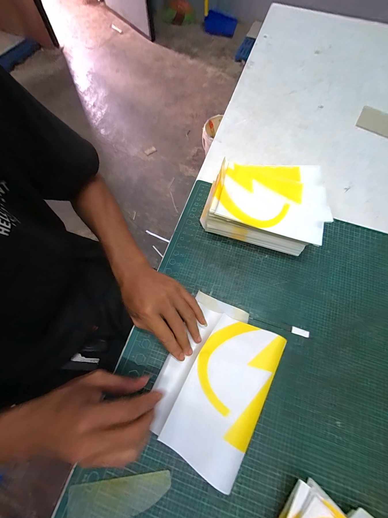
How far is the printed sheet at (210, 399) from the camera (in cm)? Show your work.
Opposite edges: (262, 328), (204, 479)
Physical size: about 22.0 cm
Size in pixels = sqrt((262 - 204)^2 + (479 - 328)^2) = 162 px
Focal length: about 210 px
Distance from the camera = focal length * physical size / size in pixels = 210 * 22.0 / 162 = 28.5 cm
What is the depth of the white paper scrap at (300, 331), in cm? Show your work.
Opposite edges: (291, 329), (309, 335)
Physical size: about 3.2 cm
Size in pixels = sqrt((309 - 291)^2 + (335 - 329)^2) = 19 px
Distance from the camera = focal length * physical size / size in pixels = 210 * 3.2 / 19 = 35.4 cm
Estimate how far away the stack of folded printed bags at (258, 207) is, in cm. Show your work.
Opposite edges: (199, 219), (332, 219)
Physical size: about 24.5 cm
Size in pixels = 332 - 199 = 133 px
Distance from the camera = focal length * physical size / size in pixels = 210 * 24.5 / 133 = 38.7 cm
